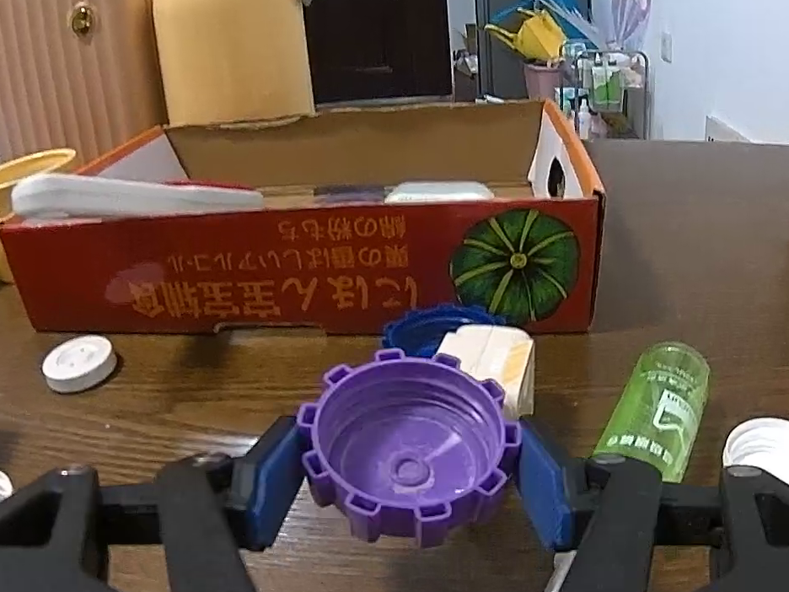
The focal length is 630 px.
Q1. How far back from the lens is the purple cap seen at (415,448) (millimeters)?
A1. 139 millimeters

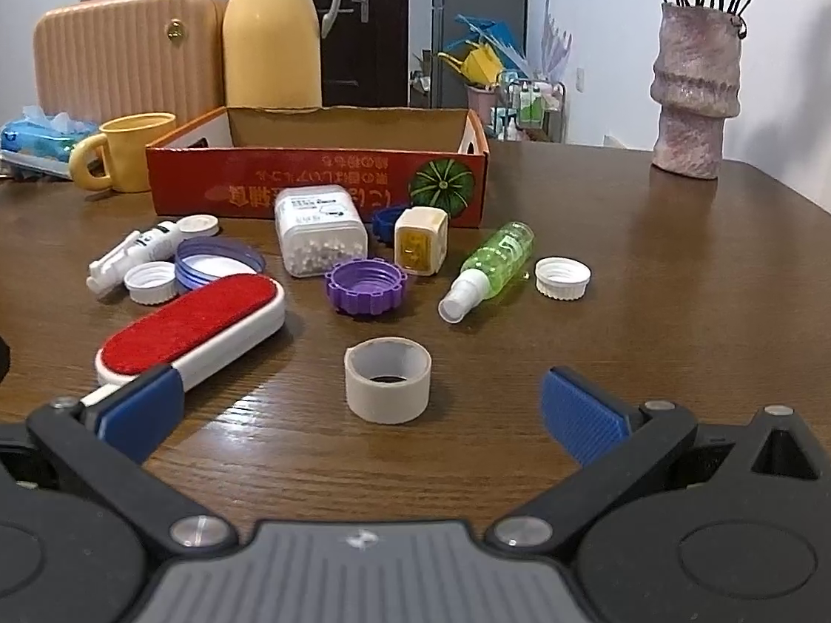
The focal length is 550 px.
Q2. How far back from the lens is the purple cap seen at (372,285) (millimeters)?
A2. 372 millimeters

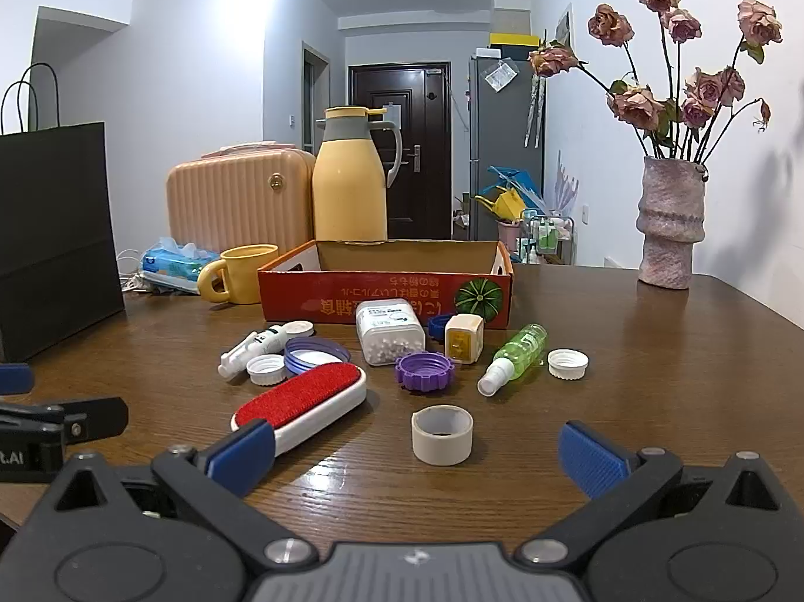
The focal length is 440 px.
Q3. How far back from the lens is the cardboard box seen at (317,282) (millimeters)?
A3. 532 millimeters

